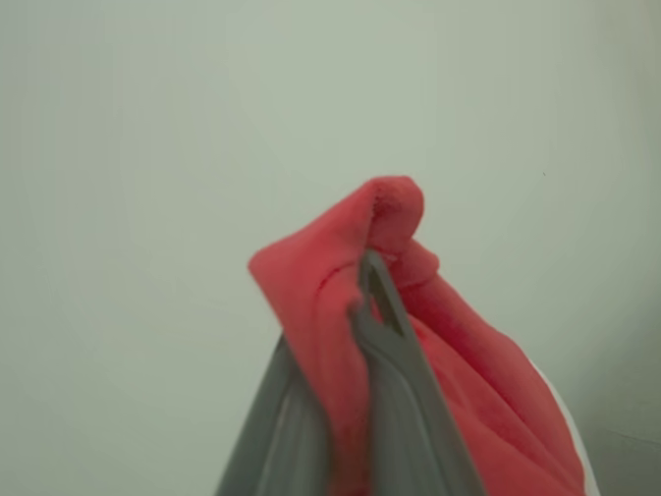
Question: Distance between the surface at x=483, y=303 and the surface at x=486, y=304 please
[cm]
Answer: 0.6 cm

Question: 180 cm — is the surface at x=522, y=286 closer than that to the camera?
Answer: Yes

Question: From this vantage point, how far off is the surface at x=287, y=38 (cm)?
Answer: 69.2 cm

